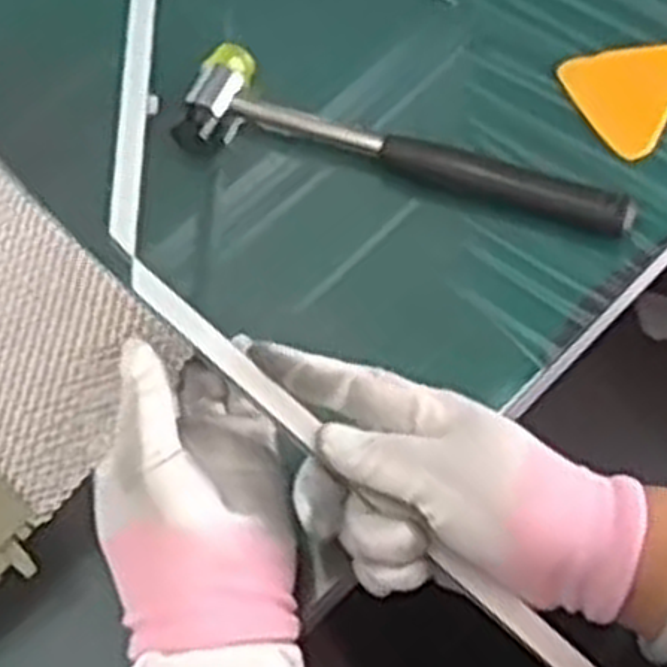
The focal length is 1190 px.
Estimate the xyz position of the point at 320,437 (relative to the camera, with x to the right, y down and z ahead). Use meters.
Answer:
(-0.005, 0.043, 0.493)

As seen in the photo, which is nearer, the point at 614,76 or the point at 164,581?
the point at 164,581

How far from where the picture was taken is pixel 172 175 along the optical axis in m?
0.697

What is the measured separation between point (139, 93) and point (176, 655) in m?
0.253

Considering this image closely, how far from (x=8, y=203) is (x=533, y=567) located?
28.2 cm

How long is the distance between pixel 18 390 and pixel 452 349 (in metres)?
0.290

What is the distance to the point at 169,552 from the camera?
1.532 feet

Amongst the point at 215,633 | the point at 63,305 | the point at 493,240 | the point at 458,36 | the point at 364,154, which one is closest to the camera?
the point at 215,633

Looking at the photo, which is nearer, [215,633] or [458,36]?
[215,633]

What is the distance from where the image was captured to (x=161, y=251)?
700mm

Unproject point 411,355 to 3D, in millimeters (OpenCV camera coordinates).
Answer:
(48, 14, 727)

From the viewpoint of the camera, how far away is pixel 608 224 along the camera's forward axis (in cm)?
58.2

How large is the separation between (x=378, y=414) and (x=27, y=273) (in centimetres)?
17.0

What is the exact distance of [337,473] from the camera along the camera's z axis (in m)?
0.495

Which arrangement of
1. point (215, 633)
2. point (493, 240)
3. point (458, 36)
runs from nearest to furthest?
point (215, 633), point (493, 240), point (458, 36)

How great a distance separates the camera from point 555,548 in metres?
0.462

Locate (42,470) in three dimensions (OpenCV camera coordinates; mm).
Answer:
(-123, 58, 515)

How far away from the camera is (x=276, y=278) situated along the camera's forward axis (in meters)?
0.714

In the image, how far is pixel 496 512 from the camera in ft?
1.511

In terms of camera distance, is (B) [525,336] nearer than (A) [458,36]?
Yes

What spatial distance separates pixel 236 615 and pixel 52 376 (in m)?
0.135

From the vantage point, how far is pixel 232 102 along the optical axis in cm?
63.3

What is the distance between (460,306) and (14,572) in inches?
12.54
